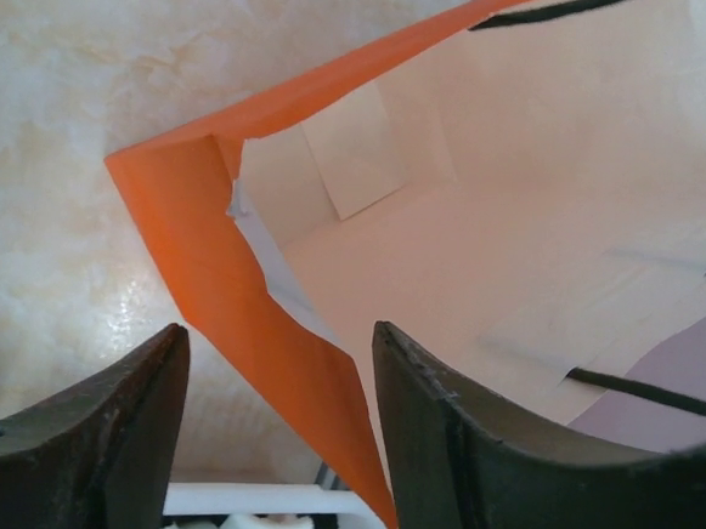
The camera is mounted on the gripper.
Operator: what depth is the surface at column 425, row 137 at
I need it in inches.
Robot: 16.8
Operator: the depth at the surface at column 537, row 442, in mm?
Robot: 75
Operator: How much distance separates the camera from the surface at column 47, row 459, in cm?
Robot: 5.9
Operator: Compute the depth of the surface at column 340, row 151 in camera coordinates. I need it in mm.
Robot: 407
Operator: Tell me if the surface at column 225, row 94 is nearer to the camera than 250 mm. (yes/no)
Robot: No
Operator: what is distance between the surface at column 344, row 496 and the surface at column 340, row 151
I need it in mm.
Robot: 246
